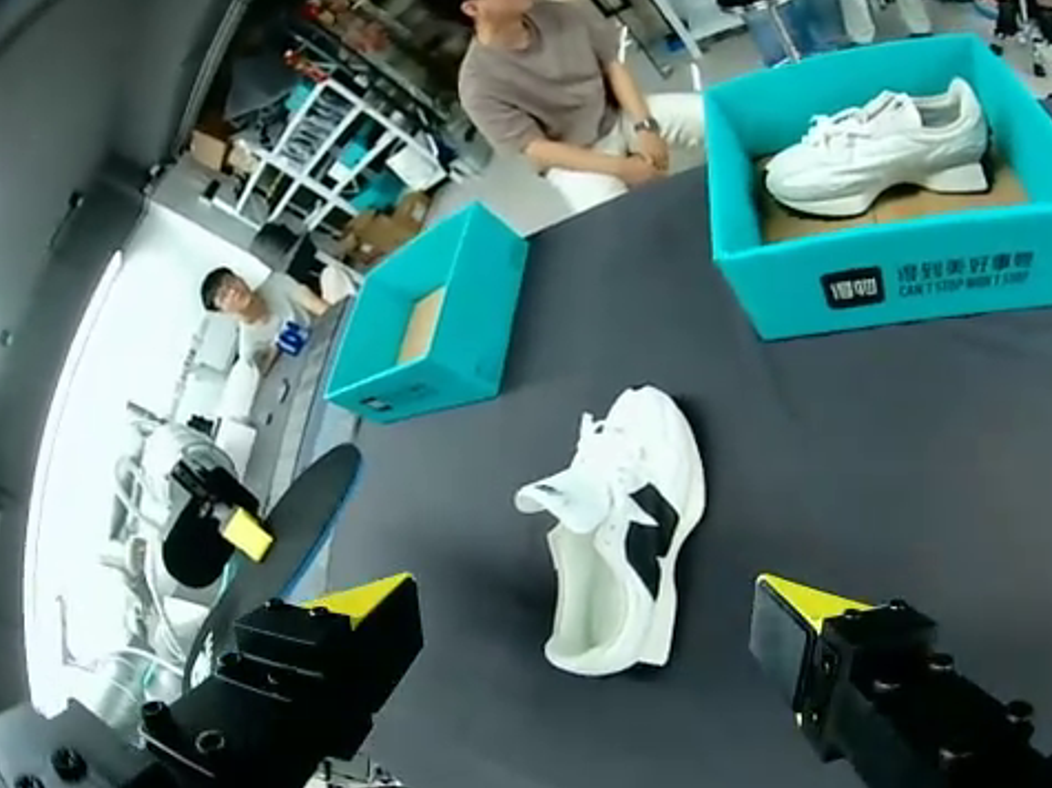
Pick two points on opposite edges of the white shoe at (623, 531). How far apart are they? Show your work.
Real size ≈ 14.9 cm
Edges: (549, 546), (702, 516)
Size in the image = √((702 − 549)² + (546 − 516)²) = 156 px
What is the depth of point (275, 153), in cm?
283.9
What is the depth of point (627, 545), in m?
0.383
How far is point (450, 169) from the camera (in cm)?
310.2
